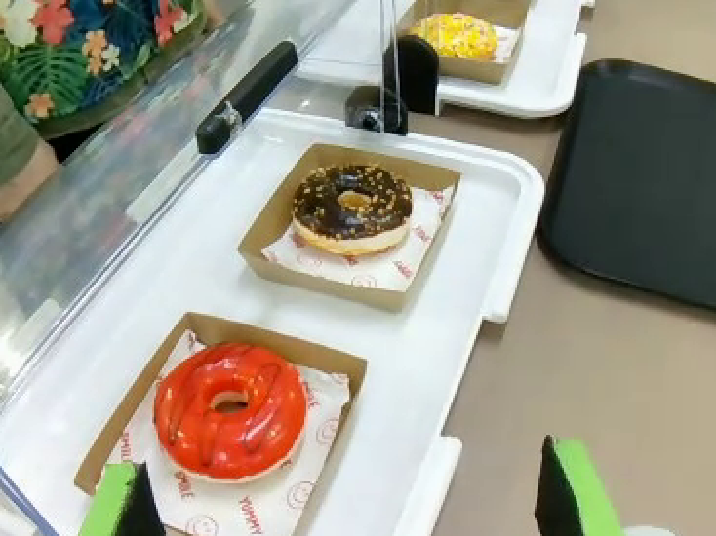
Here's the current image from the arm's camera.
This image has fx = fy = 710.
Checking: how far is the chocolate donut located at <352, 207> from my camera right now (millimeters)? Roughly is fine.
Looks like 554 mm.
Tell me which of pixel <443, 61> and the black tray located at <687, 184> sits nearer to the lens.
The closer one is the black tray located at <687, 184>.
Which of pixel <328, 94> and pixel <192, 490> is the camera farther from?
Pixel <328, 94> is the more distant one.
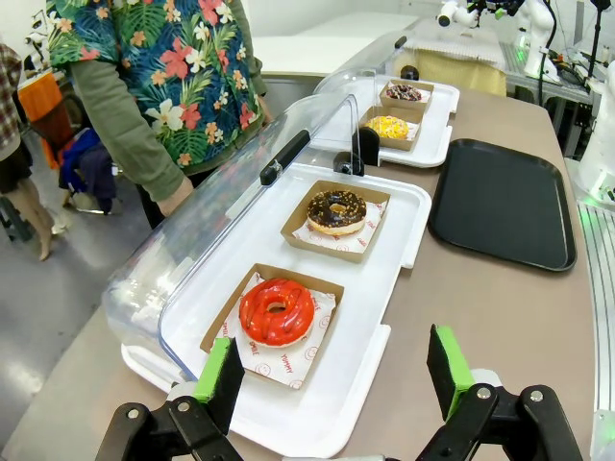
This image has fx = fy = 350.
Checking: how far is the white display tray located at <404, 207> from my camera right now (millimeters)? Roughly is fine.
Looks like 572 mm.
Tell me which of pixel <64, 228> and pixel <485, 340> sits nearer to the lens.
The closer one is pixel <485, 340>.
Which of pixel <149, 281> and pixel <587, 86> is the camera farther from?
Pixel <587, 86> is the more distant one.
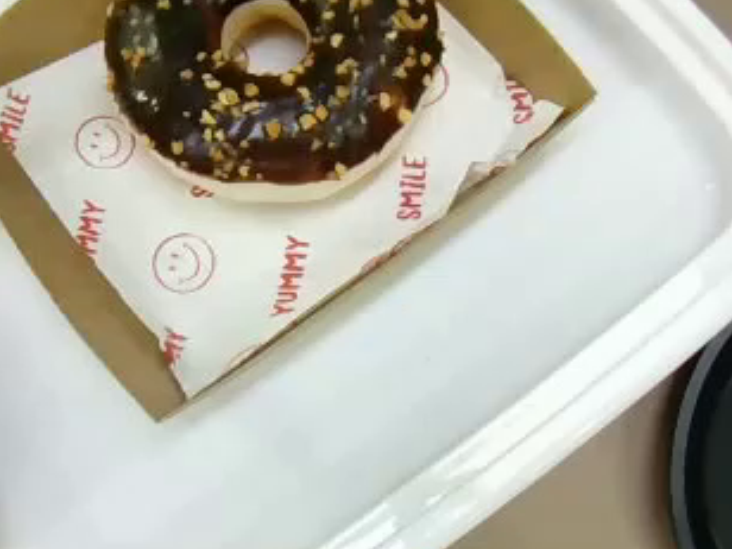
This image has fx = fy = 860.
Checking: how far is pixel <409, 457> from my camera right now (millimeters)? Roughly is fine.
Looks like 237 mm.
